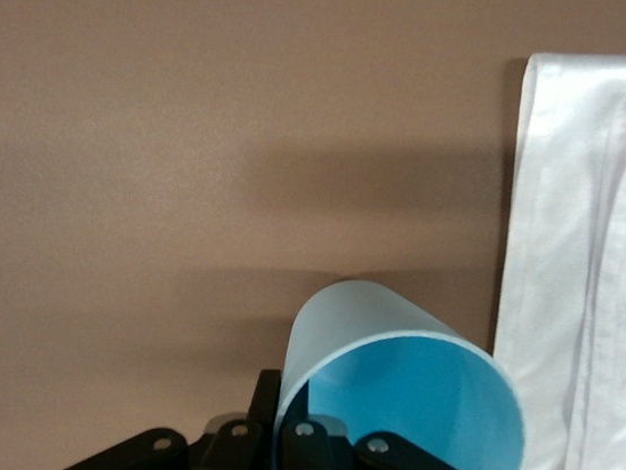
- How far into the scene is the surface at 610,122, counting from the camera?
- 20.0 centimeters
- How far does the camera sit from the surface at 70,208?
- 20.9 centimeters
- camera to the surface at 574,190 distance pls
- 20.5 centimeters
